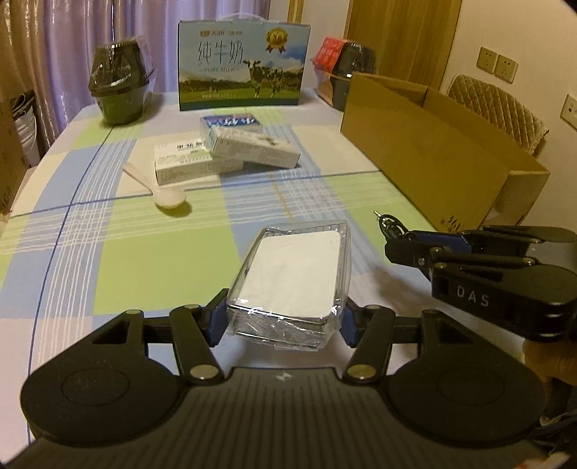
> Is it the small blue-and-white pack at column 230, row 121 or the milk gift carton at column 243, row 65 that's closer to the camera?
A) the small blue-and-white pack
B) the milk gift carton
A
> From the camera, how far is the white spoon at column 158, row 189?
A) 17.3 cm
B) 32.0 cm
B
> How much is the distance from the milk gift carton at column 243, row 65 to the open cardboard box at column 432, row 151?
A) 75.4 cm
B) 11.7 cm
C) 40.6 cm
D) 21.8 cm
C
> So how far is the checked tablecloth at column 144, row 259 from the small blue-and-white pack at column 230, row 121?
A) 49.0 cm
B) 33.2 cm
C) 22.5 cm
C
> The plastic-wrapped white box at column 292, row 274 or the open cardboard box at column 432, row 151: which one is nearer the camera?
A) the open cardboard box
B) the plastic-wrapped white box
B
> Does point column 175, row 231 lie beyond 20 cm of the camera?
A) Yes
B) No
A
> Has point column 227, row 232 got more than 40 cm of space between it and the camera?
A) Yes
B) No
B
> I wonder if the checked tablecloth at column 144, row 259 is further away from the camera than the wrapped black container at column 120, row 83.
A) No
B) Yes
A
